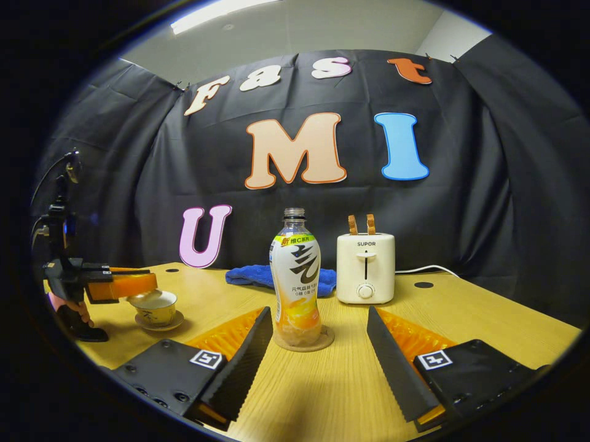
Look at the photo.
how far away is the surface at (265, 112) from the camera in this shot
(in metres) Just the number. 0.747
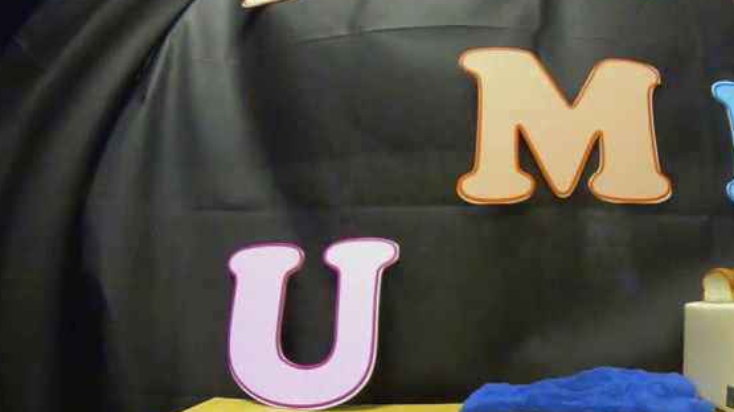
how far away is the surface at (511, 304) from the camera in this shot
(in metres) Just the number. 0.598
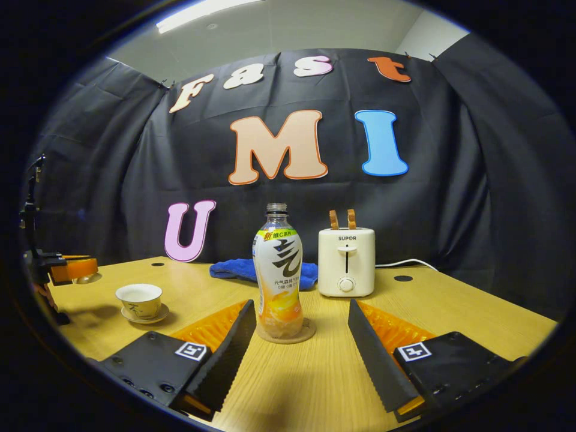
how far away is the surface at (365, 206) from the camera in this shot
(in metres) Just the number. 0.608
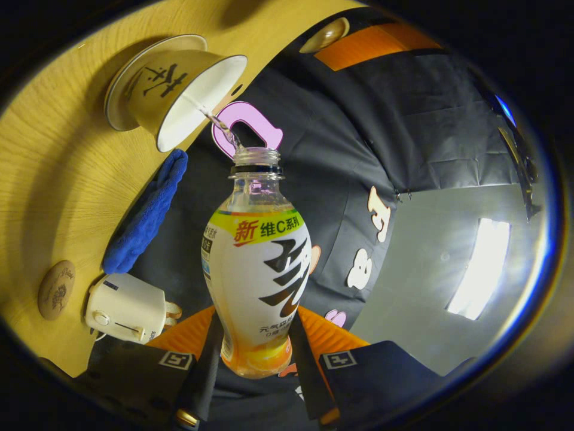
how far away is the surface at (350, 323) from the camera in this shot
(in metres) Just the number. 1.034
